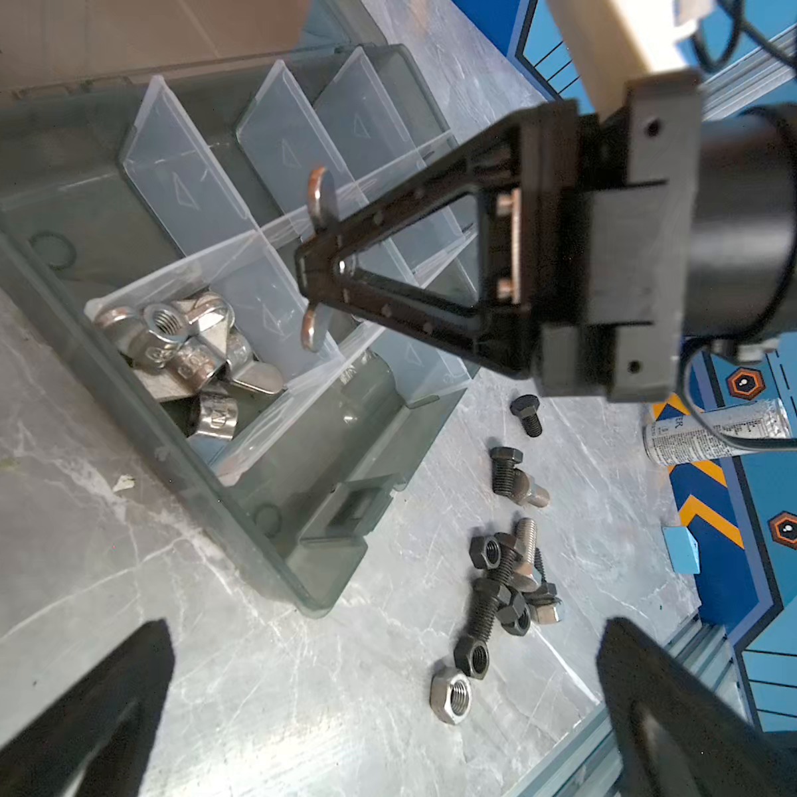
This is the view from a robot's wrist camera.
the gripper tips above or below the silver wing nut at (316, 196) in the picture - Below
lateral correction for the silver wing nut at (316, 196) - 0.020 meters to the left
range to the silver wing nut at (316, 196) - 0.135 meters
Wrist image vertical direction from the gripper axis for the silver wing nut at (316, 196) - Up
